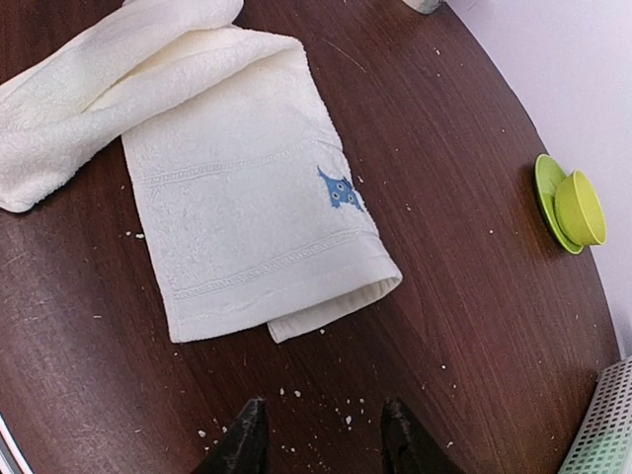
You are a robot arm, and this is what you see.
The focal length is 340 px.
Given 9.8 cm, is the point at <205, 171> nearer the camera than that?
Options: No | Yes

No

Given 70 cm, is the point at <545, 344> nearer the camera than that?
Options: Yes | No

Yes

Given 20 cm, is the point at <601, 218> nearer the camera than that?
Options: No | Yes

No

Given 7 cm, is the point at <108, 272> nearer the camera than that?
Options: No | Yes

No

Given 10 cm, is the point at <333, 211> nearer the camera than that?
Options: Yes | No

No

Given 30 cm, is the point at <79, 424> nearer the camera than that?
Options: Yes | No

Yes

